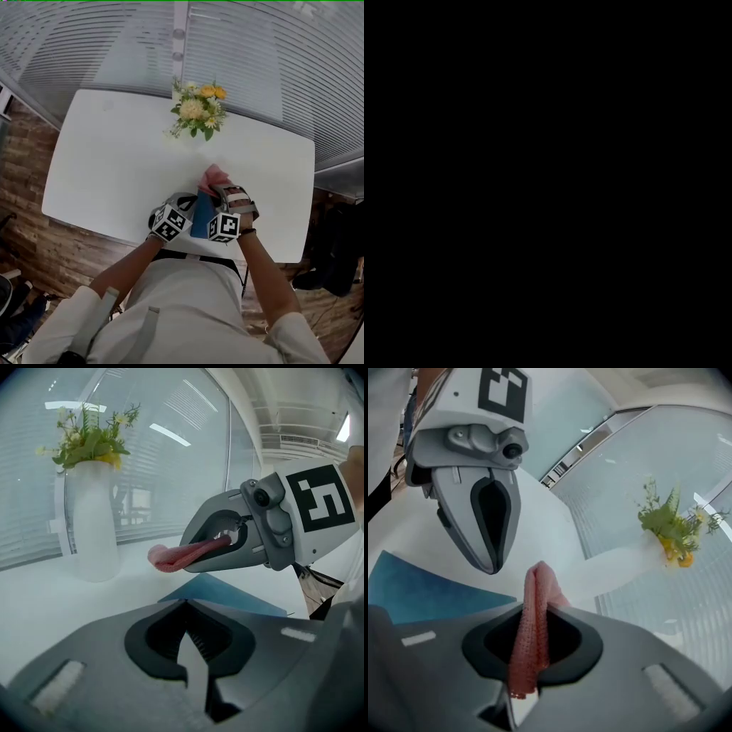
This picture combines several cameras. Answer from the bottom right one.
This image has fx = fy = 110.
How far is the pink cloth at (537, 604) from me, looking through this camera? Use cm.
around 9.5 cm
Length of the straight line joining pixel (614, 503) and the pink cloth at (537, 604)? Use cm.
around 67.8 cm
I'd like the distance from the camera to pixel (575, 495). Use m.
around 0.854 m
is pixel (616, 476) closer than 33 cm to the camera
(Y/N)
N
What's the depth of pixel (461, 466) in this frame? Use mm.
around 58 mm
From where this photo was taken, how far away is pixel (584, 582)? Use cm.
around 24.8 cm
